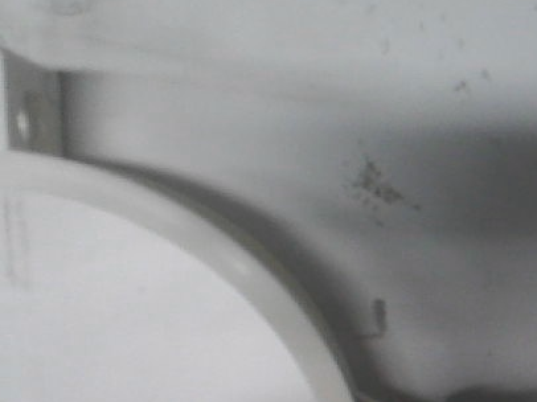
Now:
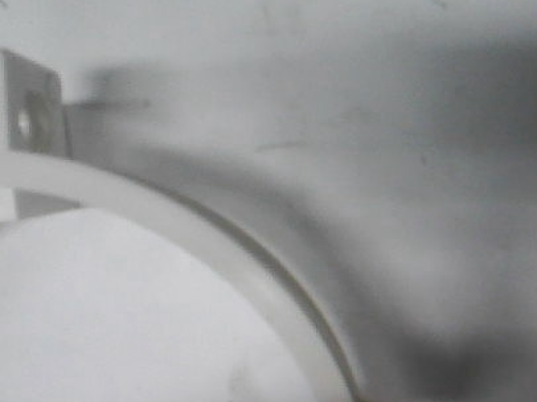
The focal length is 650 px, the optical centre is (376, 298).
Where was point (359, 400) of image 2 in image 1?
moved
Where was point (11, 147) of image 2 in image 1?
moved
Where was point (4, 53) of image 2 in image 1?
moved
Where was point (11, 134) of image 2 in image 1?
moved
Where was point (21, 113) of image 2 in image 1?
moved
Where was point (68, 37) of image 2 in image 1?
out of view
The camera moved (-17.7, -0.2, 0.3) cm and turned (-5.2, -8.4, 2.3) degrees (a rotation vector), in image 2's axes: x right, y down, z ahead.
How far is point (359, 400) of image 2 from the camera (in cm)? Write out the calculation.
In image 1: it moved, so can't triangulate
Estimated depth ~ 11.4 cm
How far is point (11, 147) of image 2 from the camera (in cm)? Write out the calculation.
In image 1: it moved, so can't triangulate
Estimated depth ~ 10.4 cm
